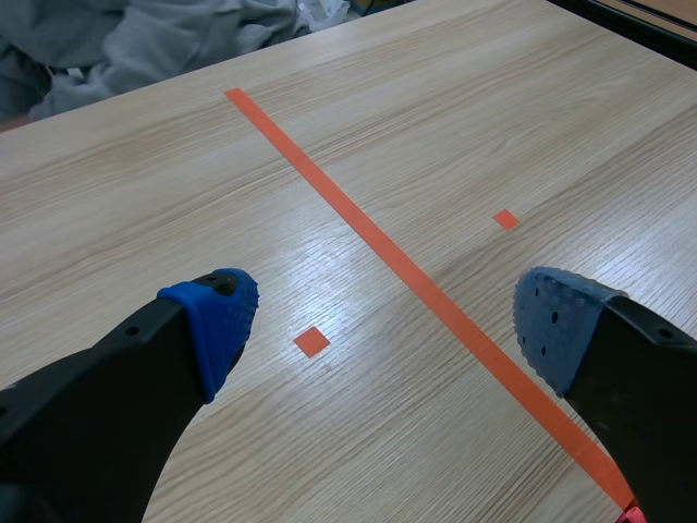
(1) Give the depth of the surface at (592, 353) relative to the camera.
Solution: 9.2cm from the camera.
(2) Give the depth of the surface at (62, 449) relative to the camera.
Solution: 6.4cm from the camera.
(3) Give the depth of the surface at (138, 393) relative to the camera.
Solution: 8.0cm from the camera.
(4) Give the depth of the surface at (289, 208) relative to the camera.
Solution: 39.1cm from the camera.
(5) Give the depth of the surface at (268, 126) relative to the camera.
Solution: 45.6cm from the camera.
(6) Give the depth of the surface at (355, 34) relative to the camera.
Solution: 57.0cm from the camera.
